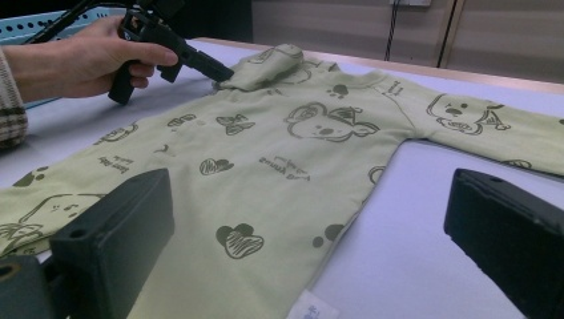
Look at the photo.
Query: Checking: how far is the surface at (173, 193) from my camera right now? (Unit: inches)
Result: It's about 8.4 in away.
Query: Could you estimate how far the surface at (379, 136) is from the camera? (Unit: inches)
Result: It's 10.3 in away.
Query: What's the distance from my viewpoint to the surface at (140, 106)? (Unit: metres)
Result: 0.359 m or so.
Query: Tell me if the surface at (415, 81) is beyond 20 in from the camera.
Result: no
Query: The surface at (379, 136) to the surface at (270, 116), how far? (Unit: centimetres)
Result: Roughly 11.4 cm in a straight line.
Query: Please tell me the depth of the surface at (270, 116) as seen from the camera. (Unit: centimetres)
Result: Close to 31.0 cm.
